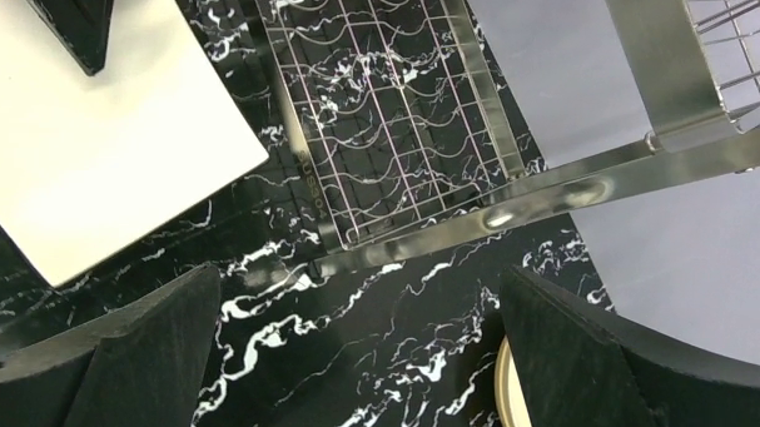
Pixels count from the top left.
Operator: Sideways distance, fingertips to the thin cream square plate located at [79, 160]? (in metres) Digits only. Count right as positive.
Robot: -0.219
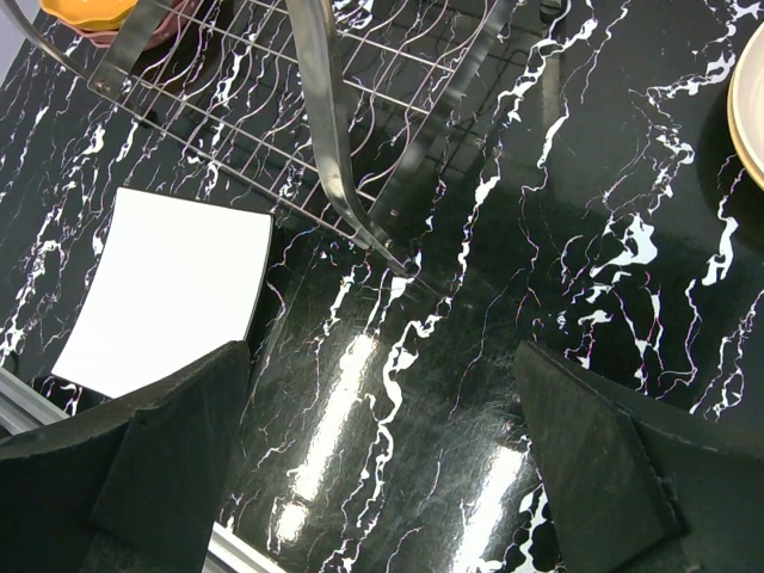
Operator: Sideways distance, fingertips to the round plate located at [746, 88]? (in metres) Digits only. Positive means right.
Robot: +0.251
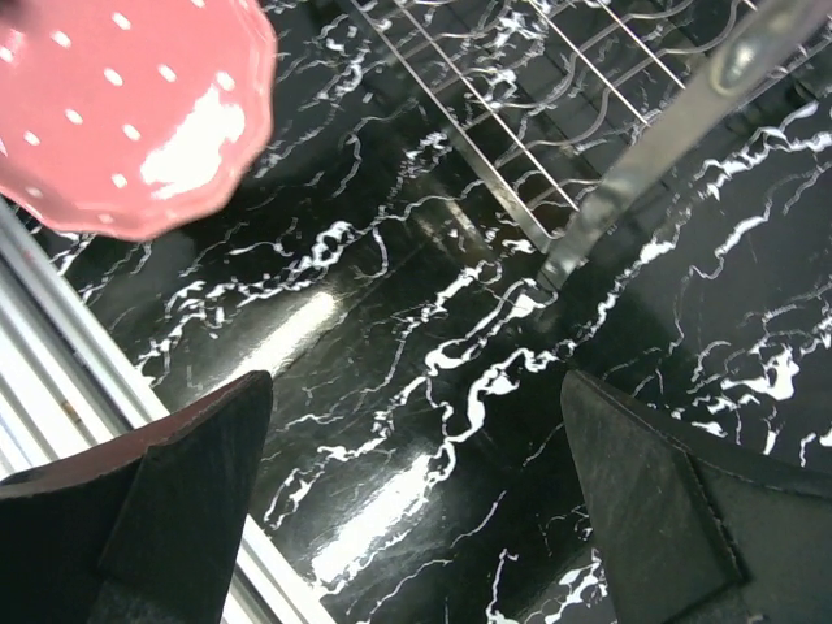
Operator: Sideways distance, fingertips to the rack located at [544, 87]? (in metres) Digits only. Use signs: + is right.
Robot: +0.106
